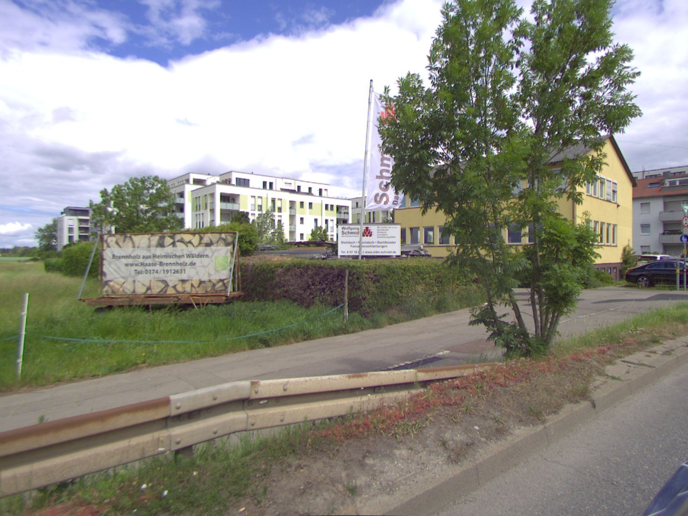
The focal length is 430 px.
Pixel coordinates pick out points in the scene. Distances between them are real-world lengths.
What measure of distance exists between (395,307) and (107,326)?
328 inches

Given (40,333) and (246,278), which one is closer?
(40,333)

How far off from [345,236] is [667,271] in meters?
17.5

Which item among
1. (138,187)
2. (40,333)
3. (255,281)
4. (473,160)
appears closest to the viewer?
(473,160)

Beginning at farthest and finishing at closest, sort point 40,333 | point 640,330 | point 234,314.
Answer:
point 234,314 → point 40,333 → point 640,330

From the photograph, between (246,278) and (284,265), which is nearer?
(284,265)

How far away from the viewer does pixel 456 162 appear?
17.0 feet

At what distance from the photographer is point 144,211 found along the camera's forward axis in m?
51.0

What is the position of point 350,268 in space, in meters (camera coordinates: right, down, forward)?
(0.21, 0.31, 13.17)

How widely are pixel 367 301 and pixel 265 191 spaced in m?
62.5

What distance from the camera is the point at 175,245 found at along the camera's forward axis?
15.1 meters

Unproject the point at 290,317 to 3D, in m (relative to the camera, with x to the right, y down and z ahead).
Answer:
(-1.52, 1.62, 12.09)

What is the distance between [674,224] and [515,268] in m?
62.1

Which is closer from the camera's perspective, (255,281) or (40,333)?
(40,333)

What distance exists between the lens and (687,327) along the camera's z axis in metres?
7.84

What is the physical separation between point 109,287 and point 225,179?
60262 millimetres

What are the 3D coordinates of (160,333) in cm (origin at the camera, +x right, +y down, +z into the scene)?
(-466, 184, 1096)

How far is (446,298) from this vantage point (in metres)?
15.5

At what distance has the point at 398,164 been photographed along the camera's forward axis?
5223 mm

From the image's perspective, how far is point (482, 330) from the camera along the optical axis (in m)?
11.5

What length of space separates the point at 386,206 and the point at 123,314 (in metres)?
8.99

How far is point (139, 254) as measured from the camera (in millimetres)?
15066

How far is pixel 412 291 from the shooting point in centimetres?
1458
